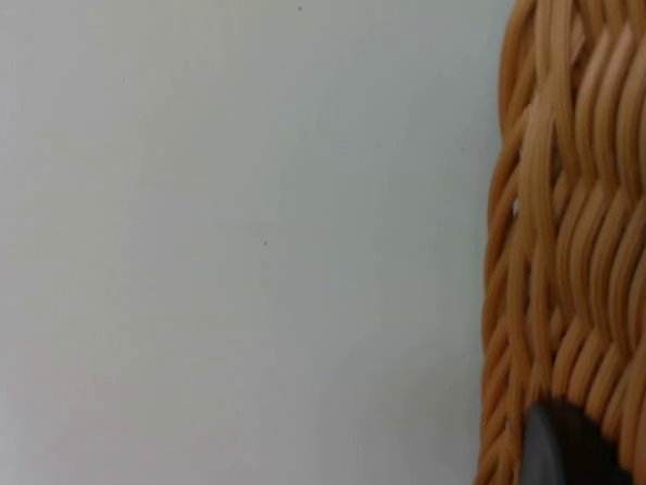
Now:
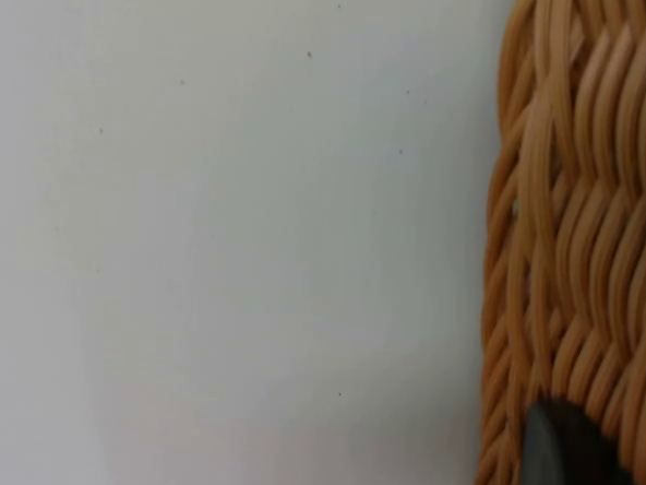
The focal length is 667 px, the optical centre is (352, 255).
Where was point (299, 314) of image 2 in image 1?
[213, 160]
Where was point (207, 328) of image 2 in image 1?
[125, 168]
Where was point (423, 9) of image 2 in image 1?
out of view
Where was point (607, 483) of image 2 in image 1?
on the gripper
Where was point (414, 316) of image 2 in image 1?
[326, 168]
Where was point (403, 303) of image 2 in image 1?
[314, 155]
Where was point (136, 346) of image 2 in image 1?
[60, 181]
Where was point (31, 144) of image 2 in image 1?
out of view
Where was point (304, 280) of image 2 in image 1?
[215, 128]
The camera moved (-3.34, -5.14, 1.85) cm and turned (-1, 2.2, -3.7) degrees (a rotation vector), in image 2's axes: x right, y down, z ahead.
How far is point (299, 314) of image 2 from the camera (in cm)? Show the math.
Match in image 1: (213, 160)
Lens distortion: small
Corrected for the turn = (213, 160) rotated by (1, -2.2, 3.7) degrees = (193, 138)
Shift in y = 138 - 314 = -176 px
Pixels from centre = 138 - 255 = -117 px
Depth = (focal length * move down - pixels from centre * move ahead) / shift = (667 * (-5.14) - (-117) * 1.85) / (-176) = (-3428.38 - (-216.45)) / (-176) = -3211.93 / (-176) = 18.2 cm
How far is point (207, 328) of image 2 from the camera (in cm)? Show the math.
Match in image 1: (125, 168)
Lens distortion: small
Corrected for the turn = (125, 168) rotated by (1, -2.2, 3.7) degrees = (102, 139)
Shift in y = 139 - 328 = -189 px
Pixels from centre = 139 - 255 = -116 px
Depth = (focal length * move down - pixels from centre * move ahead) / shift = (667 * (-5.14) - (-116) * 1.85) / (-189) = (-3428.38 - (-214.6)) / (-189) = -3213.78 / (-189) = 17.0 cm
